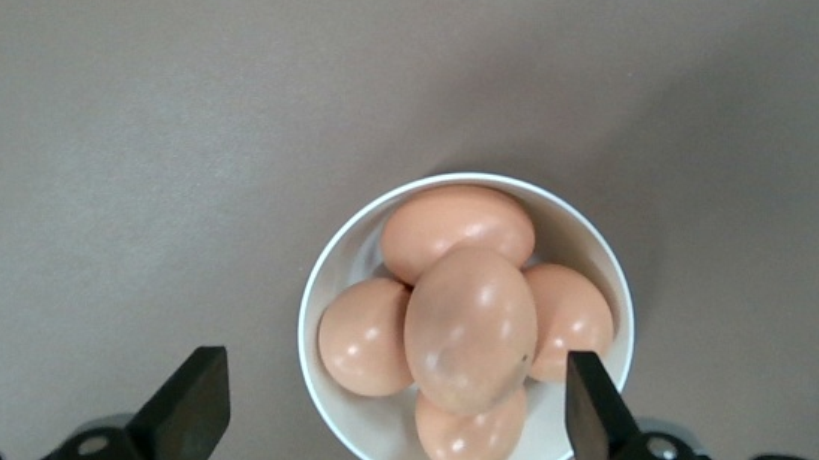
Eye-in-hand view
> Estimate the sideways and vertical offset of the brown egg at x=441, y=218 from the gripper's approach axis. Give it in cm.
You'd move 1.2 cm to the right and 3.2 cm up.
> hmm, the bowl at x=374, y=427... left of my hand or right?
For the bowl at x=374, y=427, it's left.
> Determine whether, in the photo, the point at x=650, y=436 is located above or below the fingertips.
The point at x=650, y=436 appears below the fingertips in the photo.
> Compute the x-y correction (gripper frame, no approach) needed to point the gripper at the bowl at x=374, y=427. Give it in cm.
The sideways and vertical offset from the gripper's axis to the bowl at x=374, y=427 is 1.3 cm to the left and 4.8 cm down.
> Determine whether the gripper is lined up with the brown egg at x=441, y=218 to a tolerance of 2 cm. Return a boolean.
False
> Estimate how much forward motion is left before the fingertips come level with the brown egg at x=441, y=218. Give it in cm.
About 4.4 cm, forward only.
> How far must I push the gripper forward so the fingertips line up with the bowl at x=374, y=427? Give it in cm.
Approximately 4.4 cm.
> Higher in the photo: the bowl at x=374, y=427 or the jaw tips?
The jaw tips are higher in the photo.
